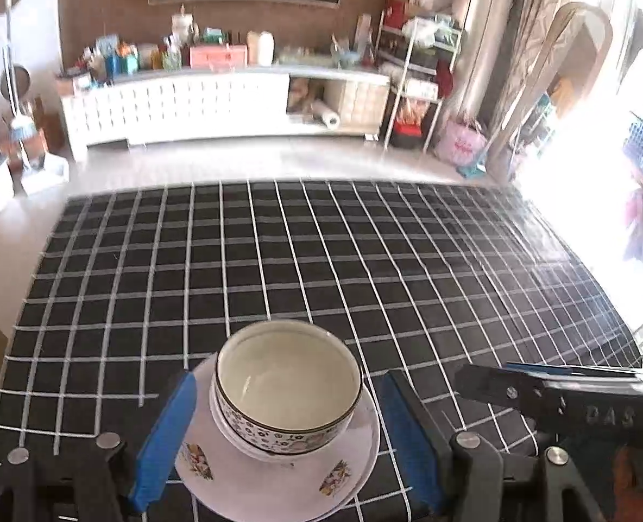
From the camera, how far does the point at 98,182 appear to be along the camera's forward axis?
4.099ft

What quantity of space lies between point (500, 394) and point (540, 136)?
2966mm

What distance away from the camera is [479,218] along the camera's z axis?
0.68m

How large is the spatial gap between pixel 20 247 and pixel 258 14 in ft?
5.48

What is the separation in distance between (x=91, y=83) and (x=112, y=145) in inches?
17.05

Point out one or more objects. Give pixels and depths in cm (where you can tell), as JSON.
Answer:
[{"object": "checked table", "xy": [335, 258], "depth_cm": 49.1}, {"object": "dark floral band", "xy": [288, 443]}, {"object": "flower-printed plate", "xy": [276, 491], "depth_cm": 23.5}, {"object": "white cabinet", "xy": [200, 106], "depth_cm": 146.3}]

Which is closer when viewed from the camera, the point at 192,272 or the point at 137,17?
the point at 192,272

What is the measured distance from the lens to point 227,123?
1581 millimetres

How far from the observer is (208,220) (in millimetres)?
502

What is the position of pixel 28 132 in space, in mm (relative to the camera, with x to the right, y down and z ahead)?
(-1369, -667, 1038)

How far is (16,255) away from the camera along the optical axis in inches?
34.37

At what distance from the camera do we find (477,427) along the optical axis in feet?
1.08

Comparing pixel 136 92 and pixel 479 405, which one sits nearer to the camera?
pixel 479 405

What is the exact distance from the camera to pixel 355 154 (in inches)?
69.92

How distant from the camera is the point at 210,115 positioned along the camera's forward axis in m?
1.52

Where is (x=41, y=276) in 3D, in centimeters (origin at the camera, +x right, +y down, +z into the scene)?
(-40.7, 1.5, 35.8)

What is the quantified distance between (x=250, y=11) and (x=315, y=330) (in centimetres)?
191.1

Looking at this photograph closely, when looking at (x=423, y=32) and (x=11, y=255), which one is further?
(x=423, y=32)
